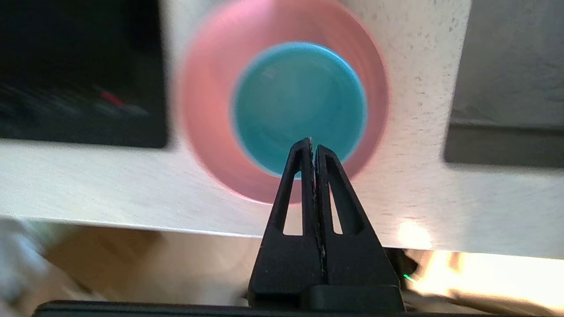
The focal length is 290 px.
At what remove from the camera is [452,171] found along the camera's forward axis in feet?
0.982

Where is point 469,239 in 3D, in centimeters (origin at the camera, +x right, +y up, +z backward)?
(21.2, -8.8, -31.9)

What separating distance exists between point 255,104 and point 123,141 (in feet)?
0.507

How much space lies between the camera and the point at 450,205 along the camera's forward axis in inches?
12.17

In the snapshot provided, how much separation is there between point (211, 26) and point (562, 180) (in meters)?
0.386

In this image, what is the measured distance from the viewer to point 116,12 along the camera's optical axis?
26.9 centimetres

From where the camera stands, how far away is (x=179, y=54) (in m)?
0.278

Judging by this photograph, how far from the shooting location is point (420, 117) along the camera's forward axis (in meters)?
0.285

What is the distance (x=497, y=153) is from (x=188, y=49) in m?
0.331

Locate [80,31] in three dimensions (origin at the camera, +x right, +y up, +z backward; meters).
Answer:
(-0.197, 0.128, -0.276)

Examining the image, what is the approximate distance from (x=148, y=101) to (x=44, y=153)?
0.148 metres

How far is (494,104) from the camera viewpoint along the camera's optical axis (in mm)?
282

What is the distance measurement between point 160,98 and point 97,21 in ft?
0.295

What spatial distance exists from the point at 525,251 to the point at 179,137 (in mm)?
406

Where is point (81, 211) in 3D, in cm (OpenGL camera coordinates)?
(-24.3, -6.1, -34.2)

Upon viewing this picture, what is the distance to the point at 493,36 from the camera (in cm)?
26.5

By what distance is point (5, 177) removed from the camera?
33.4 centimetres

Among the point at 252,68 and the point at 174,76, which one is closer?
the point at 252,68

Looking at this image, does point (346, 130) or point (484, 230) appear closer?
point (346, 130)

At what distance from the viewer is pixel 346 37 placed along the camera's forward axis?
25.1cm

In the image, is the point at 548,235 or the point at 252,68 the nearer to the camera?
the point at 252,68
